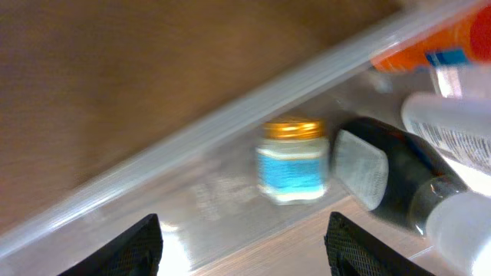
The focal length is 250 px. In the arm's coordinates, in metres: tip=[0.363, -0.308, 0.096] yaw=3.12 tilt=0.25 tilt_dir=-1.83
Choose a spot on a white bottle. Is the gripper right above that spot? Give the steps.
White bottle: pixel (450, 121)
Going straight down, the gripper lands at: (238, 154)
Offset right in the image ≈ 0.121 m
Offset up in the image ≈ 0.034 m
Image right, in the arm's axes = (cos(yaw), sin(yaw)) = (cos(3.12), sin(3.12)) = (-1.000, 0.022)
Image up, in the arm's axes = (-sin(yaw), cos(yaw)) = (-0.022, -1.000)
Move = offset right × image right + offset up × image up = 0.121 × (-1.000, 0.022) + 0.034 × (-0.022, -1.000) = (-0.122, -0.031) m
Target = tip + move = (0.363, -0.308) + (-0.122, -0.031) = (0.241, -0.339) m
Distance to move = √((-0.122)² + (-0.031)²) = 0.126 m
Lined up (within 0.02 m)? 0.126 ≥ 0.02, so no
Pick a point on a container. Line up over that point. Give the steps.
Container: pixel (294, 145)
Going straight down, the gripper lands at: (238, 154)
Offset right in the image ≈ 0.036 m
Offset up in the image ≈ 0.015 m
Image right, in the arm's axes = (cos(yaw), sin(yaw)) = (cos(3.12), sin(3.12)) = (-1.000, 0.022)
Image up, in the arm's axes = (-sin(yaw), cos(yaw)) = (-0.022, -1.000)
Move = offset right × image right + offset up × image up = 0.036 × (-1.000, 0.022) + 0.015 × (-0.022, -1.000) = (-0.036, -0.014) m
Target = tip + move = (0.363, -0.308) + (-0.036, -0.014) = (0.327, -0.322) m
Distance to move = √((-0.036)² + (-0.014)²) = 0.039 m
Lined up to begin with (within 0.02 m)? 0.039 ≥ 0.02, so no
